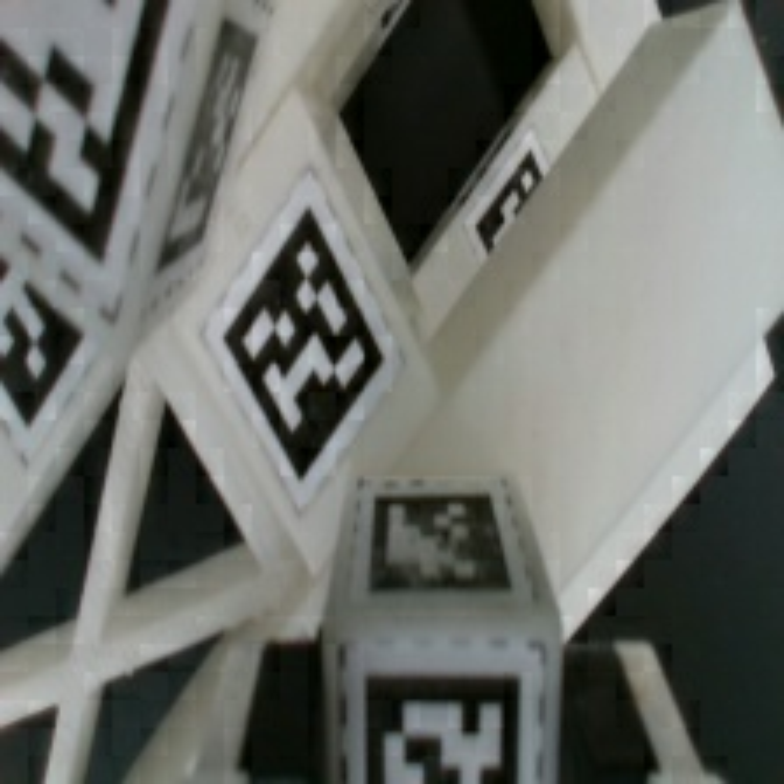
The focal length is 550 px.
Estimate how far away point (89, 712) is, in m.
0.123
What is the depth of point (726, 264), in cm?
9.9
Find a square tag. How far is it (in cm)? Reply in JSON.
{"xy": [299, 337], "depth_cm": 10.0}
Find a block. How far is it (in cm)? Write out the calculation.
Location: (442, 628)
Edge pixels: (327, 631), (558, 631)
Span in pixels = 558 - 327 = 231 px
True span: about 2.8 cm
Depth = focal length * true span / span in pixels = 550 * 2.8 / 231 = 6.7 cm
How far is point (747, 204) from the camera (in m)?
0.098
